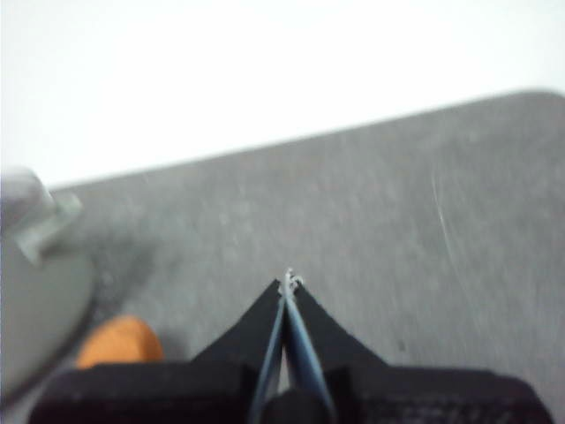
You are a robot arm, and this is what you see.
farther of the point at (368, 359) and the potato = potato
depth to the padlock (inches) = not in view
